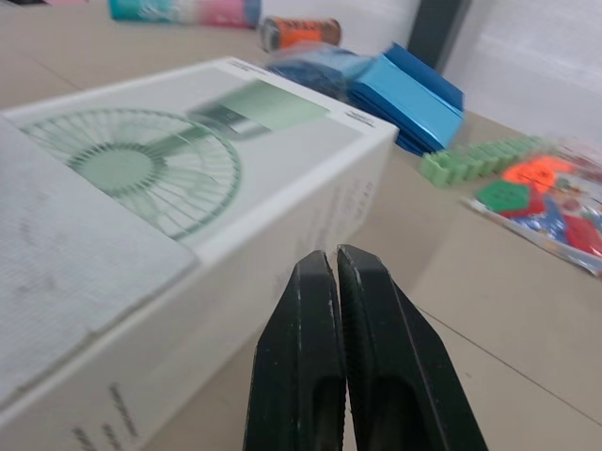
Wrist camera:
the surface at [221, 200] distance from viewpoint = 16.2 centimeters.
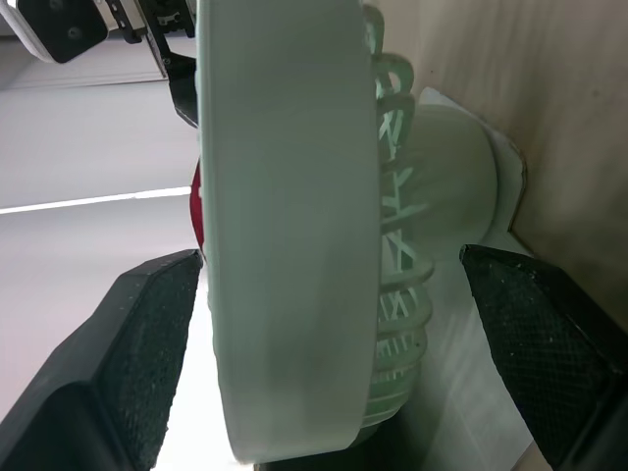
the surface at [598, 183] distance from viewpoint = 8.2 centimeters.
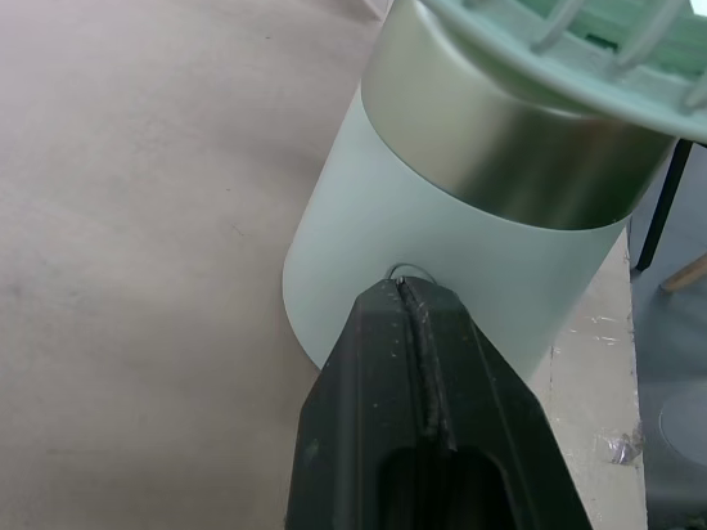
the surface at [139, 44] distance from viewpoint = 20.8 centimeters.
